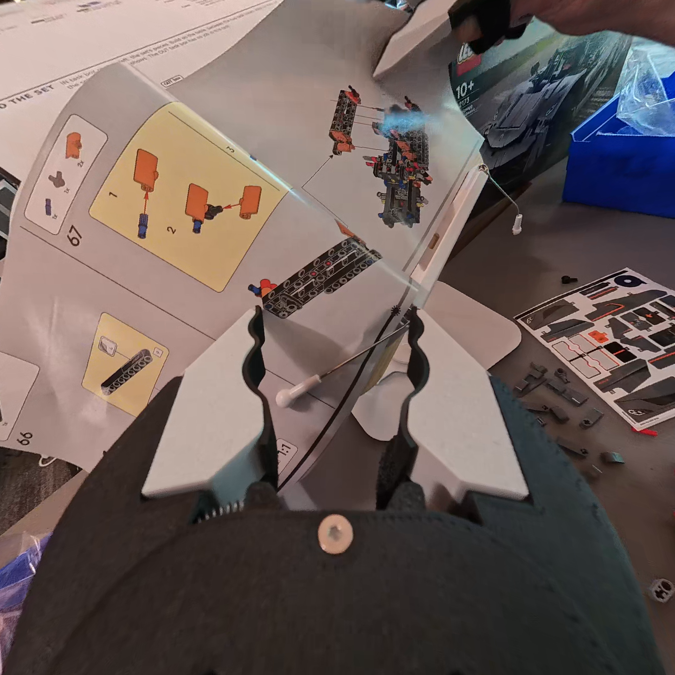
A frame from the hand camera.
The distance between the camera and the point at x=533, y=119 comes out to 44.5 cm.
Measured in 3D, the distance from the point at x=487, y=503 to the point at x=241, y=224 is 14.8 cm.
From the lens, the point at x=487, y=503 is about 5.7 cm away.
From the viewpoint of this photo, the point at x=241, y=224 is 14.4 cm away.
